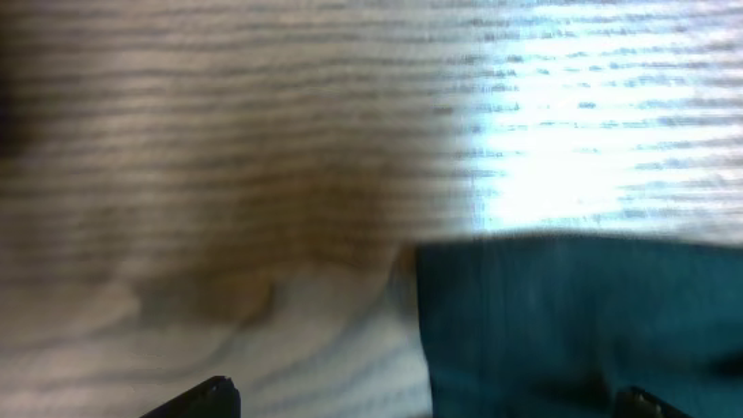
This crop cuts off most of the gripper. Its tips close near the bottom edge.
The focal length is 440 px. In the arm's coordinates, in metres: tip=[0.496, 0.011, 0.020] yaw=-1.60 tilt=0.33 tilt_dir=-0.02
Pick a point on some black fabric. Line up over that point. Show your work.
Black fabric: at (568, 319)
Going straight down, the gripper lands at: (425, 362)
Gap right in the picture ≈ 0.037 m
Gap up in the picture ≈ 0.012 m
Picture right, in the arm's axes = (cos(yaw), sin(yaw)) = (cos(-1.60), sin(-1.60)) = (-0.029, -1.000)
Picture up, in the arm's axes = (-sin(yaw), cos(yaw)) = (1.000, -0.029)
Move = gap right · picture right + gap up · picture up = 0.037 · (-0.029, -1.000) + 0.012 · (1.000, -0.029) = (0.011, -0.037) m
Target = tip + move = (0.496, 0.011) + (0.011, -0.037) = (0.507, -0.026) m
Length of the move = √(0.011² + (-0.037)²) = 0.039 m
Lined up to begin with (within 0.02 m)? 0.039 ≥ 0.02, so no
